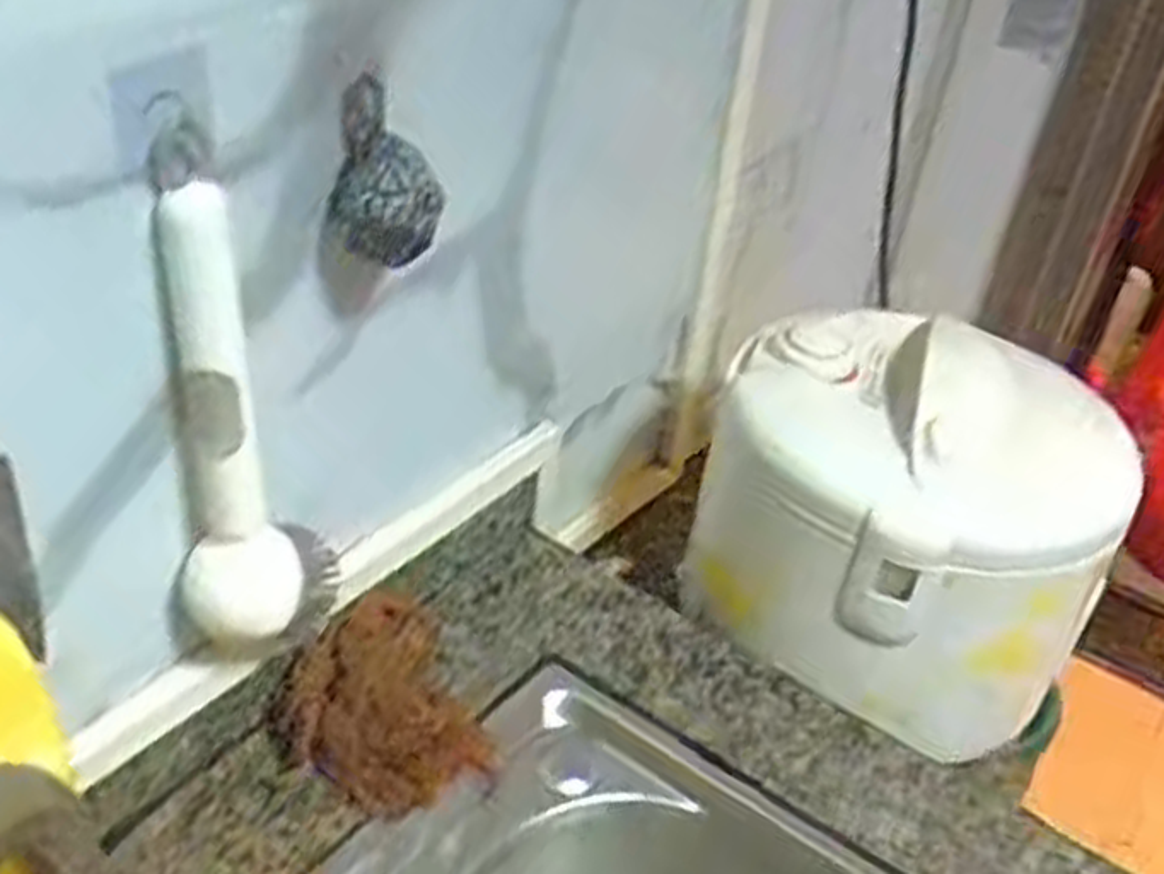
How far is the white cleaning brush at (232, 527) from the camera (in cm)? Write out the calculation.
Edge pixels: (217, 184), (250, 657)
Actual size across the view ~ 21.7 cm
Apparent size = sqrt((250 - 217)**2 + (657 - 184)**2) = 474 px
Focal length ~ 1240 px
Distance from the camera = focal length * actual size / apparent size = 1240 * 21.7 / 474 = 56.8 cm
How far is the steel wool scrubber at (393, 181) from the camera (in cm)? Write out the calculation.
Edge pixels: (374, 72), (351, 254)
Actual size across the view ~ 8.6 cm
Apparent size = sqrt((374 - 351)**2 + (254 - 72)**2) = 183 px
Distance from the camera = focal length * actual size / apparent size = 1240 * 8.6 / 183 = 58.3 cm
